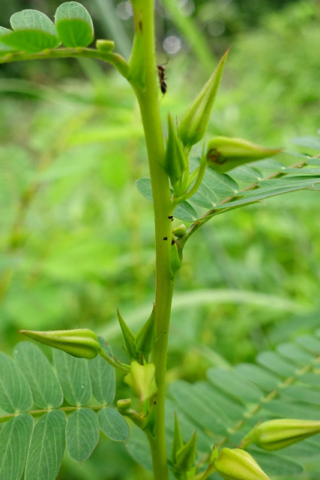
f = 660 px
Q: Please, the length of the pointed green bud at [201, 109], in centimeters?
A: 1.5 centimeters.
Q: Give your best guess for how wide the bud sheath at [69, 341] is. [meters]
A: 0.003 meters.
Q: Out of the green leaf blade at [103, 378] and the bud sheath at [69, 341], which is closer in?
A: The bud sheath.
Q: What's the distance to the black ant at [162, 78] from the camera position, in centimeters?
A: 10.7 centimeters.
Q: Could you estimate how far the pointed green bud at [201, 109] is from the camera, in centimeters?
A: 9.1 centimeters.
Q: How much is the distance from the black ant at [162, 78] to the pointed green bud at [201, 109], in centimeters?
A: 1.9 centimeters.
